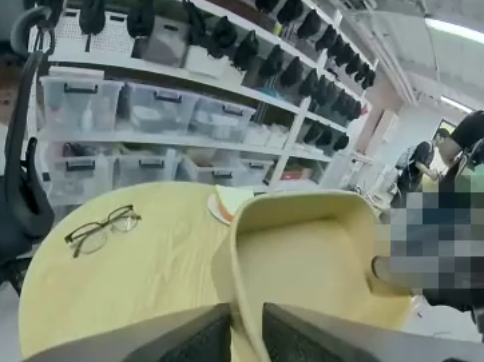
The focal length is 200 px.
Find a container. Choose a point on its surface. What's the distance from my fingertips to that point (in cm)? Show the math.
Where the fingertips would meet: at (257, 296), depth ≈ 11.0 cm
Container: at (218, 119), depth ≈ 139.3 cm
Forward = object depth - fingertip depth = 139.3 - 11.0 = 128.3 cm
Right of the fingertips ≈ -19.2 cm
Down from the fingertips ≈ -66.1 cm
Distance = √(forward² + right² + down²) = √(128.3² + (-19.2)² + (-66.1)²) = 145.6 cm
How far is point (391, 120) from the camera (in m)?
3.645
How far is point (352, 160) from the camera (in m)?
3.078
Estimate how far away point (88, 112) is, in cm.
86.9
